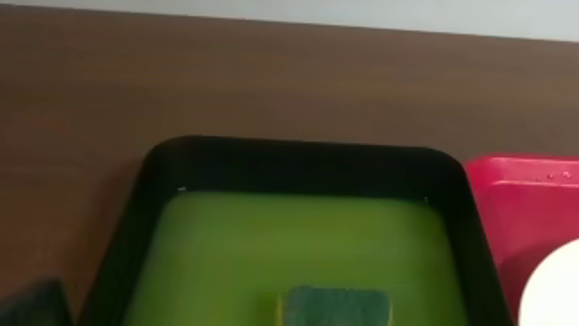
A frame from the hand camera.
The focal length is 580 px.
Prompt: Work out where to send the fingers, relative to themselves, to reach the sponge. Report lengths in millimetres. Reply in plain English.
Response: Seen from the gripper's frame, the fingertips reach the sponge by moving 12 millimeters left, 131 millimeters down and 119 millimeters forward.

